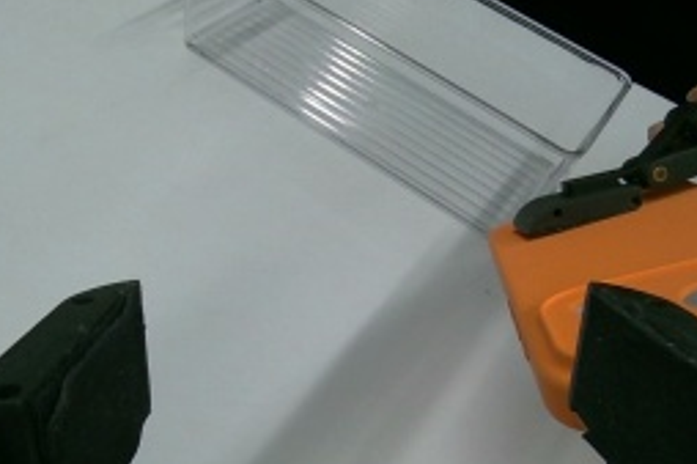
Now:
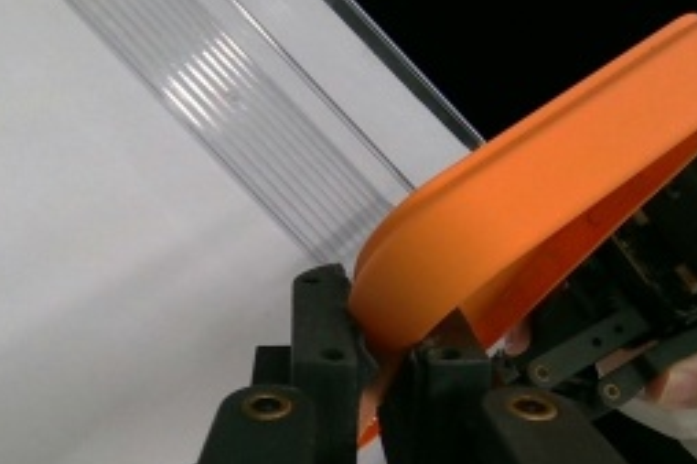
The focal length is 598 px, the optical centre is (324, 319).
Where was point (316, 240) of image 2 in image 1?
[476, 212]
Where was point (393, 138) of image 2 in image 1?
[532, 89]
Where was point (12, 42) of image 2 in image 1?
[187, 116]
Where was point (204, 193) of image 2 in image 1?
[363, 196]
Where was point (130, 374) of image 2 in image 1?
[337, 364]
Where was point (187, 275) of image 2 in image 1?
[365, 272]
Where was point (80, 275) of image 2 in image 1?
[281, 292]
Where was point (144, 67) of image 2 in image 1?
[289, 100]
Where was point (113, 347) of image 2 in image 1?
[319, 345]
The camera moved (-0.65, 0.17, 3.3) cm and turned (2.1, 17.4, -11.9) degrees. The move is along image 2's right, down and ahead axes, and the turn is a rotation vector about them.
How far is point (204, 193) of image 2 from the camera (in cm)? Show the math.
Match in image 1: (363, 196)
Lens distortion: small
Corrected for the turn = (363, 196) rotated by (-2.1, -17.4, 11.9) degrees = (203, 208)
Shift in y = 208 − 193 = 15 px
Pixels from centre = 208 − 319 = -111 px
Depth = (focal length × move down − pixels from centre × move ahead) ÷ shift = (598 × 0.17 − (-111) × 3.3) ÷ 15 = (101.66 − (-366.3)) ÷ 15 = 467.96 ÷ 15 = 31.2 cm
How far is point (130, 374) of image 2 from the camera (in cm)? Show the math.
Match in image 1: (337, 364)
Lens distortion: small
Corrected for the turn = (337, 364) rotated by (-2.1, -17.4, 11.9) degrees = (139, 371)
Shift in x = 139 − 130 = 9 px, too small to triangulate
Depth by eye ≈ 23.2 cm
